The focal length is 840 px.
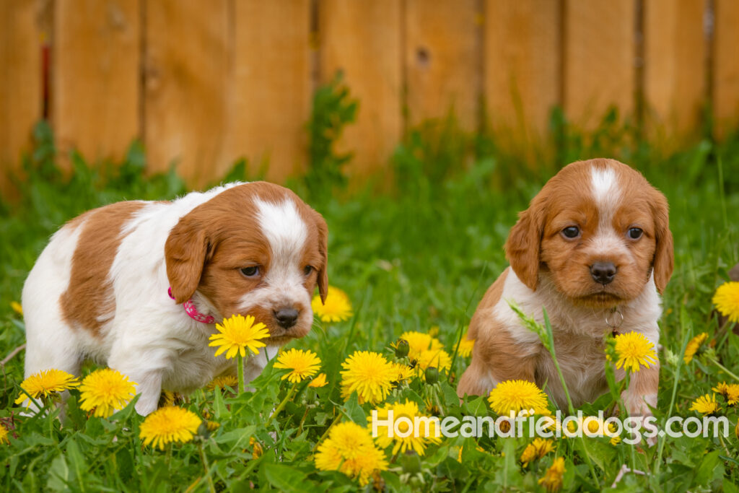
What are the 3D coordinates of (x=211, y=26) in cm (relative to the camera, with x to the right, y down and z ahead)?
(-117, -163, 621)

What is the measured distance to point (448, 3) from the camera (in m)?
6.76

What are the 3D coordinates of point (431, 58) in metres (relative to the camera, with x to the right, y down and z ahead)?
(0.51, -1.52, 6.79)

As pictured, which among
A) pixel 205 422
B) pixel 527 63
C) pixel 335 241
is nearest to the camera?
pixel 205 422

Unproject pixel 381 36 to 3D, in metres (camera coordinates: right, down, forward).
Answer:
(0.09, -1.65, 6.61)

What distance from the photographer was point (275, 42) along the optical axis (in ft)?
20.8

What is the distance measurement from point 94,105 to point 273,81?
51.8 inches

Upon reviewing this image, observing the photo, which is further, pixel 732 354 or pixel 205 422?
pixel 732 354

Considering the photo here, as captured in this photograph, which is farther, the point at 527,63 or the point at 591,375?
the point at 527,63

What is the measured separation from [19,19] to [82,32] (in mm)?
428

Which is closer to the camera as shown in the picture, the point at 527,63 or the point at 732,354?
the point at 732,354

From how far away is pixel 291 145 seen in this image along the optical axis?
648 centimetres

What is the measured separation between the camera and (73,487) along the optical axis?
203cm

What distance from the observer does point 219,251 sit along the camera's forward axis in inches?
111

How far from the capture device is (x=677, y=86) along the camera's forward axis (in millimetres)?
7145

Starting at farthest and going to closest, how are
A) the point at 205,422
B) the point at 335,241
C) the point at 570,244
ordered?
the point at 335,241
the point at 570,244
the point at 205,422

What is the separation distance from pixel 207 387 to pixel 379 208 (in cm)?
315

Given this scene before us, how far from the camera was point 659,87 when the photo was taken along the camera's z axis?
279 inches

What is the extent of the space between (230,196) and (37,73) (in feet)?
12.3

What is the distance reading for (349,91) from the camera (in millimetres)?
6512

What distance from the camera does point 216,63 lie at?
246 inches

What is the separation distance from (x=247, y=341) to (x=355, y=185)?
4.31m

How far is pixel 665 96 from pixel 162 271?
5.43 metres
